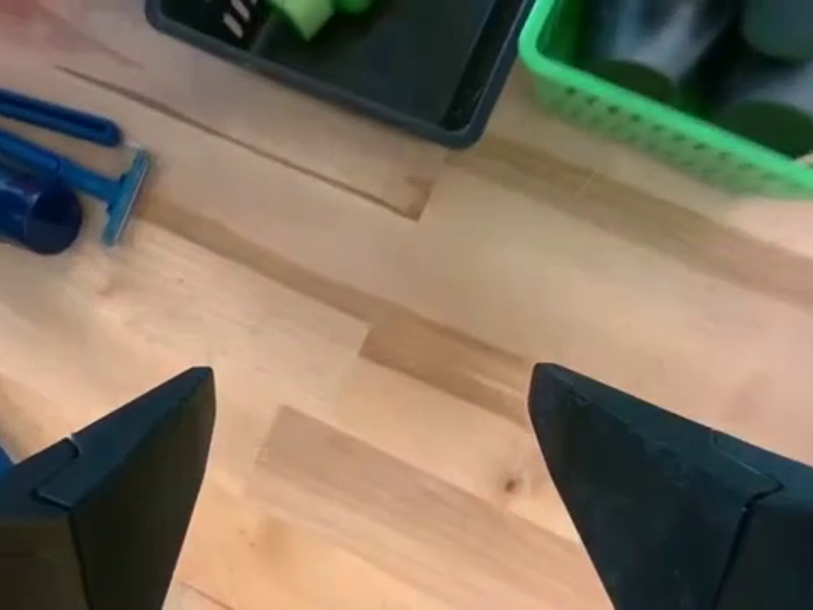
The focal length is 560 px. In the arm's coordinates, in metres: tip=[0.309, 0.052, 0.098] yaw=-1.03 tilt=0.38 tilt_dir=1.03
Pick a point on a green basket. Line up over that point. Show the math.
Green basket: pixel (702, 149)
Spot straight below the gripper: (411, 346)
Error right in the image ≈ 0.087 m
Error up in the image ≈ 0.064 m
Image right, in the arm's axes = (cos(yaw), sin(yaw)) = (cos(-1.03), sin(-1.03)) = (0.515, -0.857)
Image up, in the arm's axes = (-sin(yaw), cos(yaw)) = (0.857, 0.515)
Move = error right × image right + error up × image up = 0.087 × (0.515, -0.857) + 0.064 × (0.857, 0.515) = (0.100, -0.042) m
Target = tip + move = (0.309, 0.052) + (0.100, -0.042) = (0.409, 0.010) m
Length of the move = √(0.100² + (-0.042)²) = 0.108 m
Lined up already (within 0.02 m)? 0.108 ≥ 0.02, so no
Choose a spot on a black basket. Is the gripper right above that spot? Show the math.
Black basket: pixel (409, 61)
Spot straight below the gripper: (411, 346)
Error right in the image ≈ -0.002 m
Error up in the image ≈ 0.111 m
Image right, in the arm's axes = (cos(yaw), sin(yaw)) = (cos(-1.03), sin(-1.03)) = (0.515, -0.857)
Image up, in the arm's axes = (-sin(yaw), cos(yaw)) = (0.857, 0.515)
Move = error right × image right + error up × image up = -0.002 × (0.515, -0.857) + 0.111 × (0.857, 0.515) = (0.094, 0.059) m
Target = tip + move = (0.309, 0.052) + (0.094, 0.059) = (0.403, 0.111) m
Length of the move = √(0.094² + 0.059²) = 0.111 m
Lined up (within 0.02 m)? 0.111 ≥ 0.02, so no
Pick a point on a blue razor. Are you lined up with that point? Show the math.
Blue razor: pixel (119, 192)
Spot straight below the gripper: (411, 346)
Error right in the image ≈ -0.116 m
Error up in the image ≈ 0.061 m
Image right, in the arm's axes = (cos(yaw), sin(yaw)) = (cos(-1.03), sin(-1.03)) = (0.515, -0.857)
Image up, in the arm's axes = (-sin(yaw), cos(yaw)) = (0.857, 0.515)
Move = error right × image right + error up × image up = -0.116 × (0.515, -0.857) + 0.061 × (0.857, 0.515) = (-0.007, 0.131) m
Target = tip + move = (0.309, 0.052) + (-0.007, 0.131) = (0.302, 0.183) m
Length of the move = √((-0.007)² + 0.131²) = 0.131 m
Lined up (within 0.02 m)? 0.131 ≥ 0.02, so no
